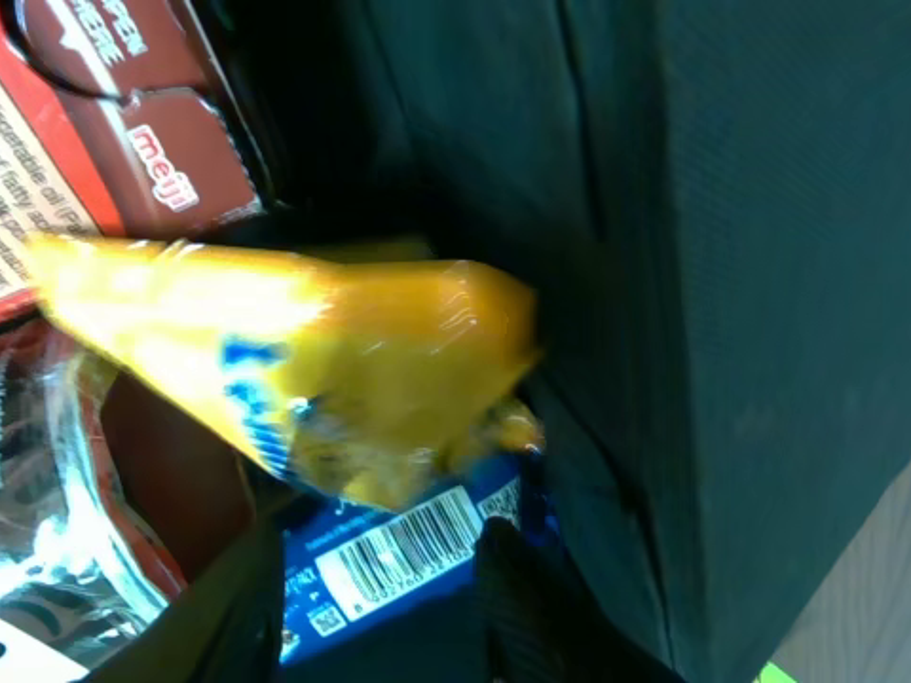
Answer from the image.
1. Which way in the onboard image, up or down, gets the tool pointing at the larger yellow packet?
up
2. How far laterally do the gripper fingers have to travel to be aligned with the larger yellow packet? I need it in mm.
left by 15 mm
